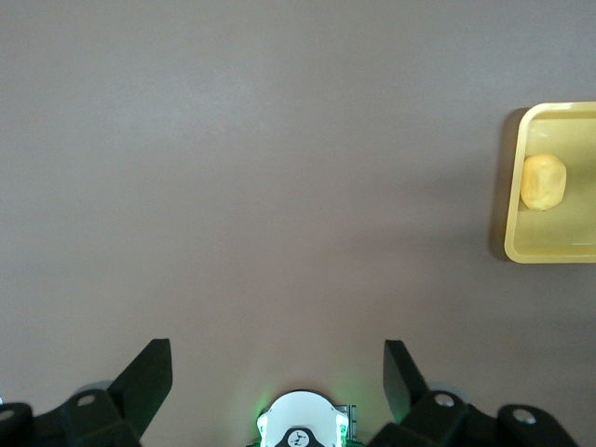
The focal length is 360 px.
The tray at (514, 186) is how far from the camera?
592 mm
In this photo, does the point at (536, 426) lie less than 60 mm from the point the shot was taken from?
no
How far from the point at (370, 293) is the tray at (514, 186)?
303 mm
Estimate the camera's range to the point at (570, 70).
559 mm
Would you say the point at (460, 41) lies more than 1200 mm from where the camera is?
no
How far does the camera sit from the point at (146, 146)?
624 mm
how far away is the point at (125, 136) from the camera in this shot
622 mm
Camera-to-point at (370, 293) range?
664 mm
